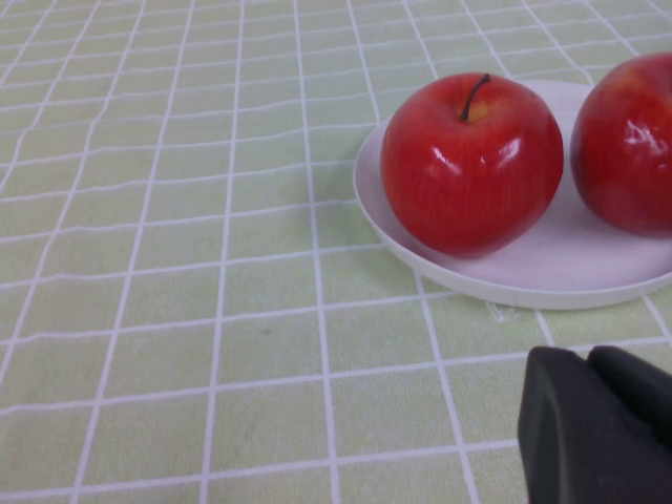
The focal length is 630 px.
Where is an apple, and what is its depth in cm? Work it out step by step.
Position in the image: (469, 164)
Endpoints: (394, 214), (549, 110)
Size in pixels = √((549 − 394)² + (214 − 110)²) = 187 px
Actual size ≈ 8.1 cm
Distance from the camera = focal length × actual size / size in pixels = 630 × 8.1 / 187 = 27.3 cm
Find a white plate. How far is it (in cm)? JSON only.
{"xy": [525, 278], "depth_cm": 29.7}
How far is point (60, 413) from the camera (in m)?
0.269
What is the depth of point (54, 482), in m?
0.245
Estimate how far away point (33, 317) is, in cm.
31.3
